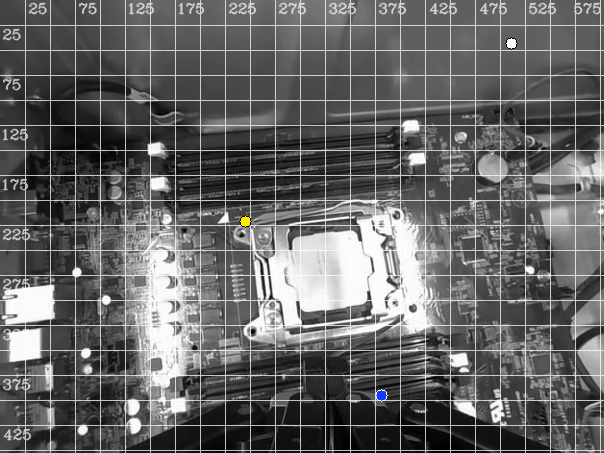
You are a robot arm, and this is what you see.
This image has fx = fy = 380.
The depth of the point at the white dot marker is 17.7 cm.
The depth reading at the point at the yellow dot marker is 22.0 cm.
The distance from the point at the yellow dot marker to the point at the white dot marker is 16.3 cm.
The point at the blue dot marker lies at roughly 20.7 cm from the camera.
